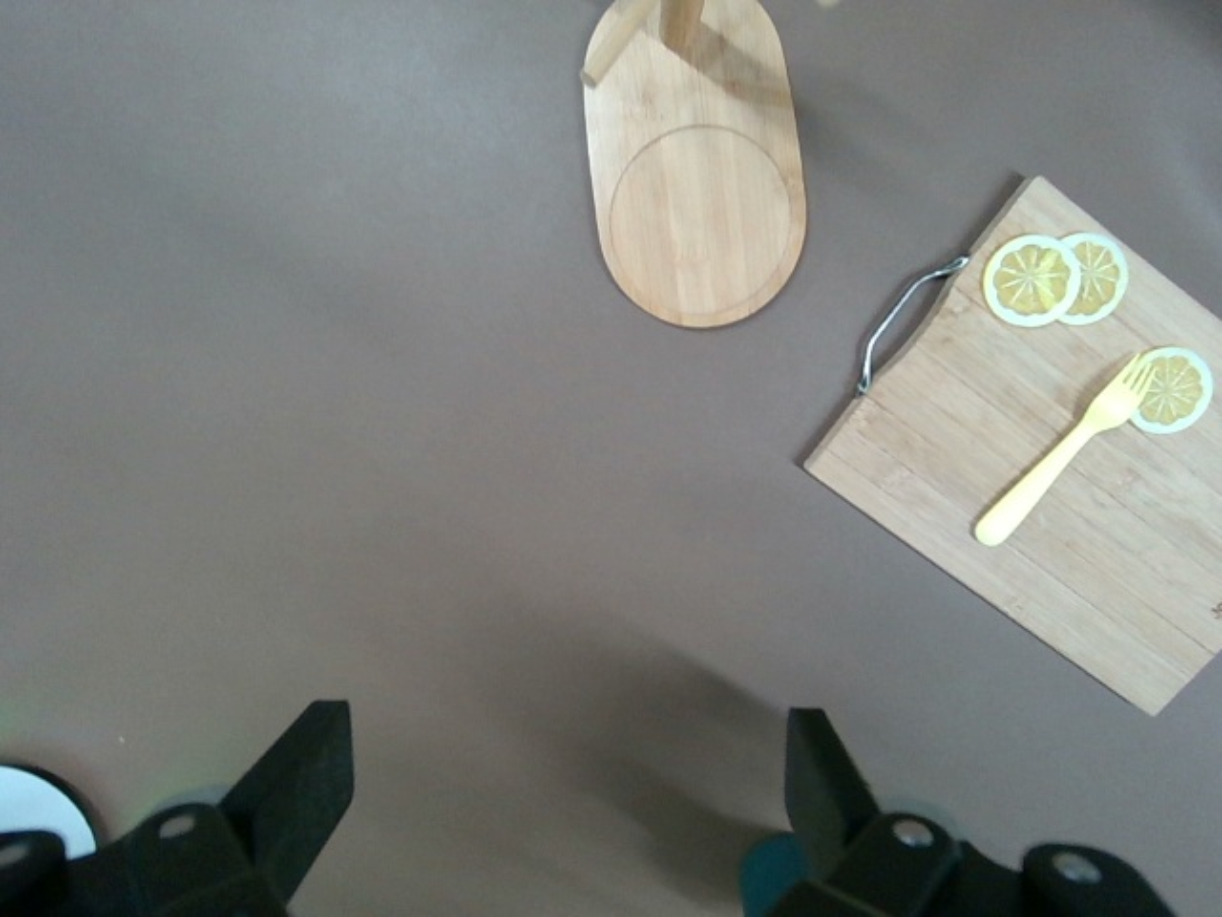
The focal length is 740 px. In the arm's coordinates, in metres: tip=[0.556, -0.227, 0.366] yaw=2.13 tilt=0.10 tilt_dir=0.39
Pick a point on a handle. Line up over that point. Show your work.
Handle: at (999, 524)
Where the gripper would land: (611, 458)
Offset right in the picture ≈ 0.271 m
Offset up in the picture ≈ -0.046 m
Picture right, in the arm's axes = (cos(yaw), sin(yaw)) = (cos(2.13), sin(2.13)) = (-0.531, 0.848)
Picture up, in the arm's axes = (-sin(yaw), cos(yaw)) = (-0.848, -0.531)
Move = offset right × picture right + offset up × picture up = 0.271 × (-0.531, 0.848) + (-0.046) × (-0.848, -0.531) = (-0.105, 0.254) m
Goal = tip + move = (0.556, -0.227) + (-0.105, 0.254) = (0.451, 0.027) m
Length of the move = √((-0.105)² + 0.254²) = 0.275 m
Lined up already (within 0.02 m)? 0.275 ≥ 0.02, so no
